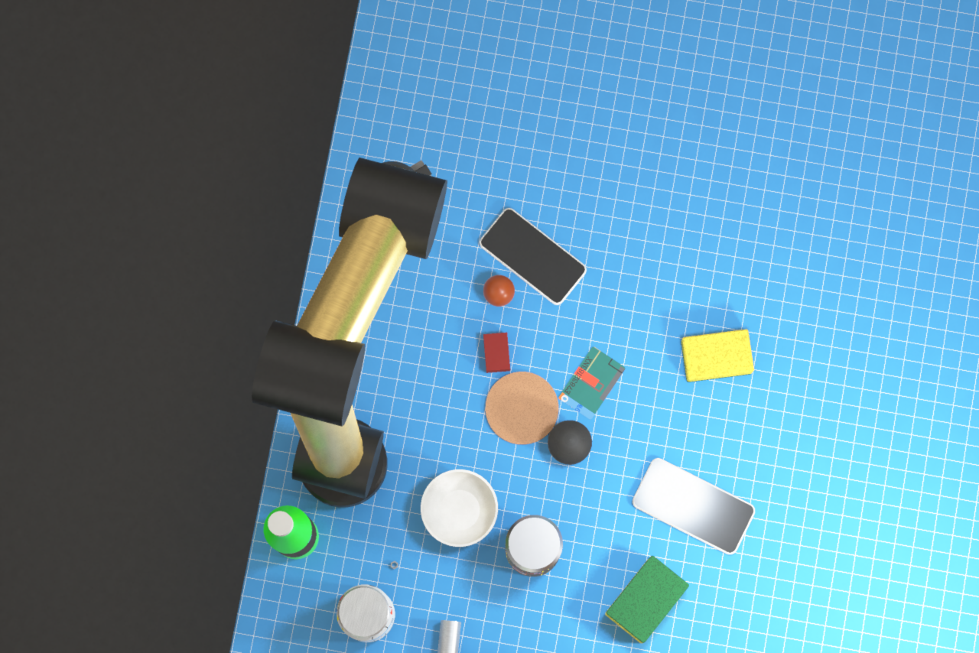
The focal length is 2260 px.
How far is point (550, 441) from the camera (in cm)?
299.5
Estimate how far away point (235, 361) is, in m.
3.697
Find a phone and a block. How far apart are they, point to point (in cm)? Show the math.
Phone: pixel (532, 256), depth ≈ 307.2 cm
Block: pixel (496, 352), depth ≈ 303.8 cm
Offset across the image ≈ 13.9 cm
Depth offset = 307.2 - 303.8 = 3.4 cm
Straight-line distance = √(offset across the image² + depth offset²) = √(13.9² + 3.4²) = 14.3 cm
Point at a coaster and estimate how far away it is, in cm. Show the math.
Location: (522, 407)
Edge pixels: (522, 371), (522, 444)
Apparent size = 444 - 371 = 73 px
Real size ≈ 9.8 cm
Depth = focal length × real size / apparent size = 2260 × 9.8 / 73 = 303.4 cm
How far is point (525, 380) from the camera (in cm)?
304.8
